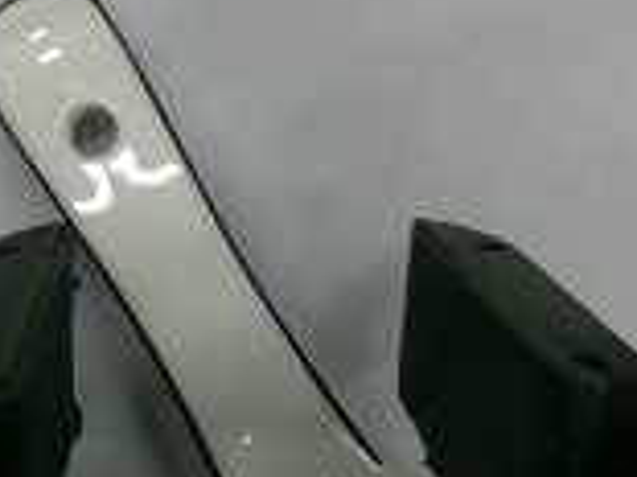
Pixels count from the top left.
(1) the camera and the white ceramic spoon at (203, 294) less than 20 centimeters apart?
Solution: yes
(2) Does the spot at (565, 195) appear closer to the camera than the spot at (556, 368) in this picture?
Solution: no
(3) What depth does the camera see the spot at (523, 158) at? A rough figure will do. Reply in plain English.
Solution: In camera coordinates, the spot at (523, 158) has a depth of 12 centimeters.
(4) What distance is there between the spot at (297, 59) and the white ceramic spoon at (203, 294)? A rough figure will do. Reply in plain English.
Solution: From the spot at (297, 59) to the white ceramic spoon at (203, 294) it is 3 centimeters.
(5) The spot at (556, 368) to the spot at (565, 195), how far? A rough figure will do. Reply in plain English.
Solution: As the crow flies, the spot at (556, 368) to the spot at (565, 195) is 6 centimeters.
